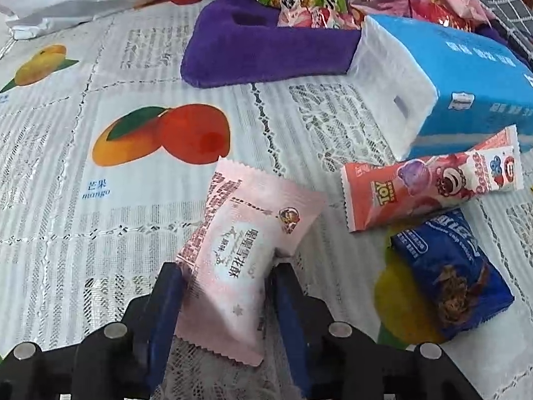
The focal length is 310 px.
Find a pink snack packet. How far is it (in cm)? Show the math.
Pixel: (247, 247)
Endpoints: (203, 349), (272, 173)
Apparent span = sqrt((272 - 203)**2 + (349 - 173)**2) = 189 px
True span ~ 7.2 cm
Depth = focal length * true span / apparent span = 310 * 7.2 / 189 = 11.8 cm
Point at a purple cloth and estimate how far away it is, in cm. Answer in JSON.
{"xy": [257, 46], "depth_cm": 18.5}
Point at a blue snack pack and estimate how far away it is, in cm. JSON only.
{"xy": [453, 272], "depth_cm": 10.5}
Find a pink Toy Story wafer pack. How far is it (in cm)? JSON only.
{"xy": [433, 187], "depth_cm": 12.5}
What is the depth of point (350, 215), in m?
0.140
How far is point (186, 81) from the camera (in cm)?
20.0
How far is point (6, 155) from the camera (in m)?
0.176
